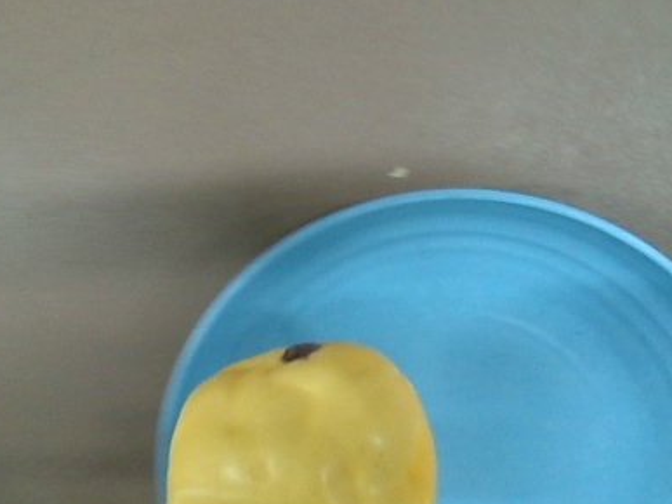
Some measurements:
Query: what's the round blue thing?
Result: It looks like a blue plate or shallow bowl with a raised rim.
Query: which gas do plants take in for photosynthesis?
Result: Plants take in carbon dioxide for photosynthesis.
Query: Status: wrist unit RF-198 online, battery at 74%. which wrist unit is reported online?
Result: The wrist unit reported online is RF-198.
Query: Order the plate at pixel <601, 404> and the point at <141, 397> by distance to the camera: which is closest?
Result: plate at pixel <601, 404>
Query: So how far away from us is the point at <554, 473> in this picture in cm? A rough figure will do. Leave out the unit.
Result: 22
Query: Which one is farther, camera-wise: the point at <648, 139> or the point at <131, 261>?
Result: point at <131, 261>
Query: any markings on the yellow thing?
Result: Yes, it has a small dark brown spot near its top edge.
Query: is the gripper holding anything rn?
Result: I can't tell, since no gripper fingers are visible in the photo.
